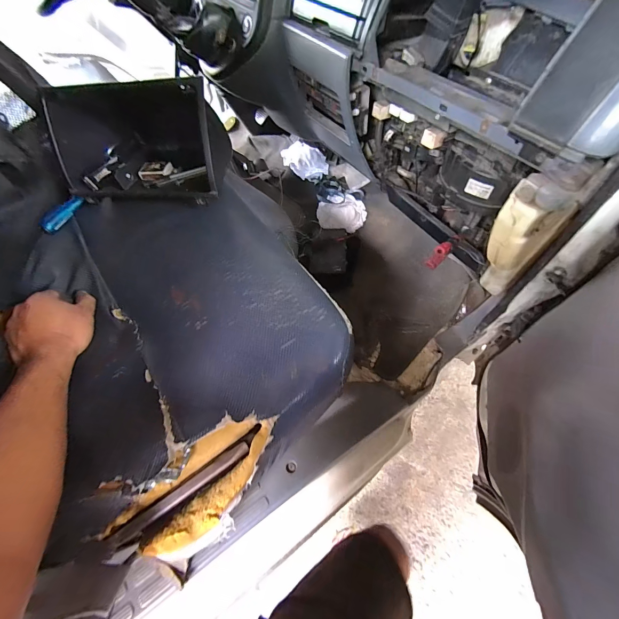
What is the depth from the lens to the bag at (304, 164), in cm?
111.1
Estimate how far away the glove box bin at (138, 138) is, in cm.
55.2
